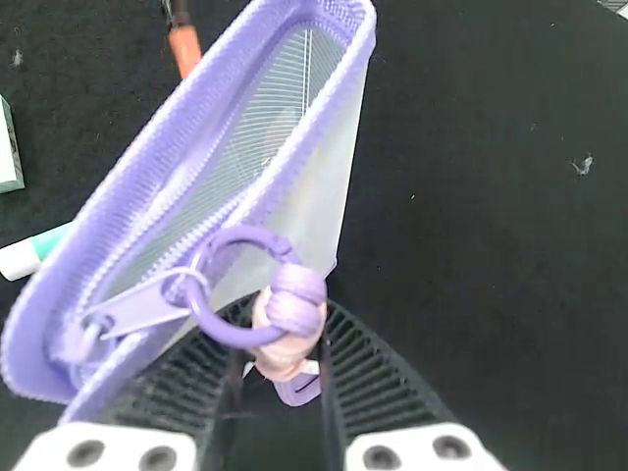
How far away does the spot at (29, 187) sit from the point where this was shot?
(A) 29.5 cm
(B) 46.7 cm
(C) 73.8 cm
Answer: (A) 29.5 cm
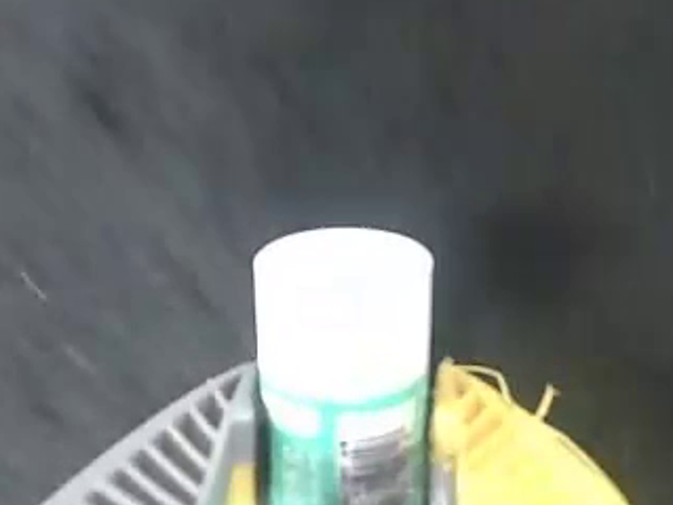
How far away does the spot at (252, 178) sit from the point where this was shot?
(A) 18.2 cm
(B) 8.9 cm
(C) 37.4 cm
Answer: (A) 18.2 cm
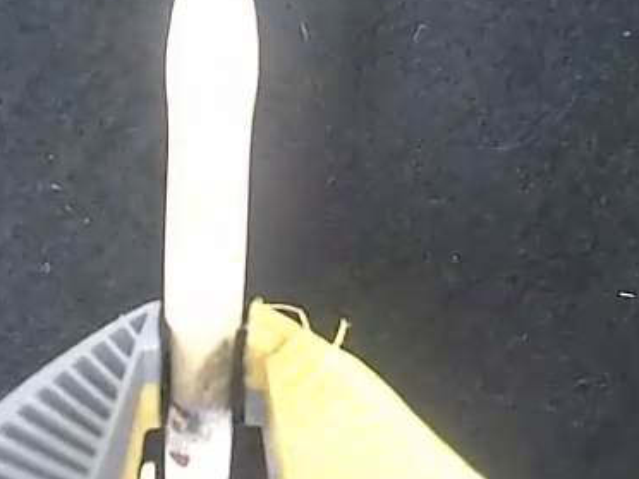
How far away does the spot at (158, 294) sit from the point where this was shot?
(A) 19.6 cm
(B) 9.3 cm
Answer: (A) 19.6 cm
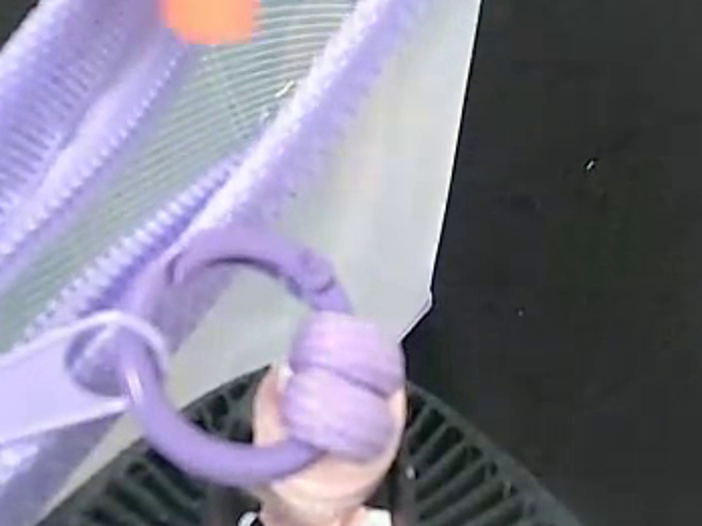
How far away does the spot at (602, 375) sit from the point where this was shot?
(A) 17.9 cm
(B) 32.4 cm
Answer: (B) 32.4 cm
